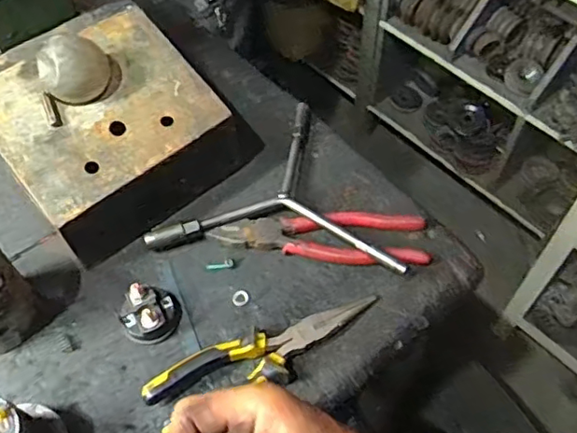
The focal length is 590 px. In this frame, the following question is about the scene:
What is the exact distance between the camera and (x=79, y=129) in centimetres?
50.5

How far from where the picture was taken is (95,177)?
1.609 feet

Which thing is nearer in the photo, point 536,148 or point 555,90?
point 555,90

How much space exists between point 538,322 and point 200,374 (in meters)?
1.028

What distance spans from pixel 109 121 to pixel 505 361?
3.851 ft

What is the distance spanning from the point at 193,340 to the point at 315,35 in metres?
1.361

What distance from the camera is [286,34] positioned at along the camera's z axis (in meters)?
1.772

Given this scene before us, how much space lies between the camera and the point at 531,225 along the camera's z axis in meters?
1.434

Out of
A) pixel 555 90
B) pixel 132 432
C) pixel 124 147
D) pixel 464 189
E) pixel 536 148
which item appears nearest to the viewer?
pixel 132 432

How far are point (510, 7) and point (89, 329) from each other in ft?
3.924

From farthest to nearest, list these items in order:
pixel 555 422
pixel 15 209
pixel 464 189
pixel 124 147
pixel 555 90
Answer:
pixel 464 189 > pixel 555 422 > pixel 555 90 > pixel 15 209 > pixel 124 147

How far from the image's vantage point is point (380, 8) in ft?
4.684

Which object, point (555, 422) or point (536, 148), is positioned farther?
point (536, 148)

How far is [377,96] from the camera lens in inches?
65.94

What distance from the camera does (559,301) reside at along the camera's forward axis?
1.215 meters

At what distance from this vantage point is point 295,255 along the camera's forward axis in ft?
1.752

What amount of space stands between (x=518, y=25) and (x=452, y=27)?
14.4 centimetres

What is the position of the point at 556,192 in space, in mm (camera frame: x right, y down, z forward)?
(650, -58, 1421)

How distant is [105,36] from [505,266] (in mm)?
1302

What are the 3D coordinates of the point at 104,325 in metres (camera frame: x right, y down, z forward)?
(-0.158, 0.093, 0.504)

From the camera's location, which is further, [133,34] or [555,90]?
[555,90]

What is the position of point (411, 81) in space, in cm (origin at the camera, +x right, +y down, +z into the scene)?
(34.8, -38.3, 166.4)

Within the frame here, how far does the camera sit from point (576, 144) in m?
1.186
